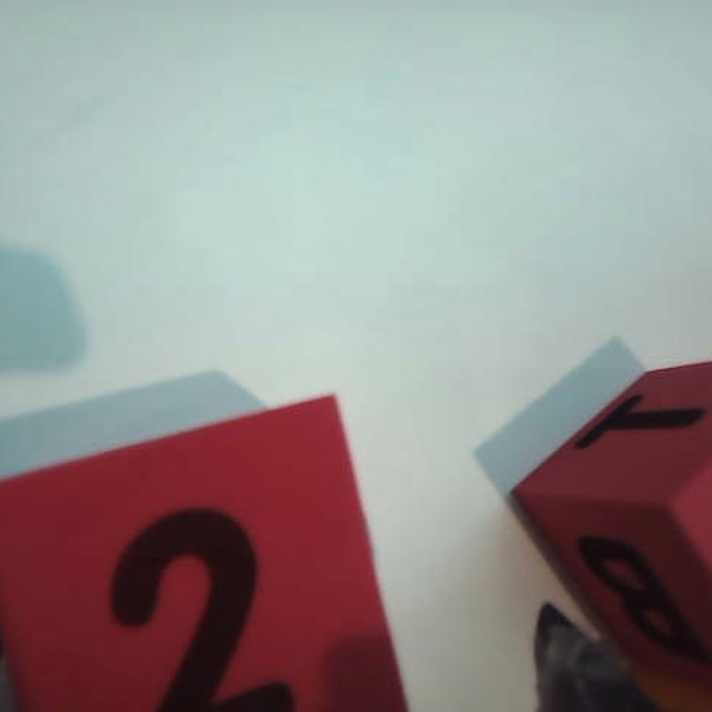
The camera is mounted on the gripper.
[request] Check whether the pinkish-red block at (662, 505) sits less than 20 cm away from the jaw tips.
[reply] Yes
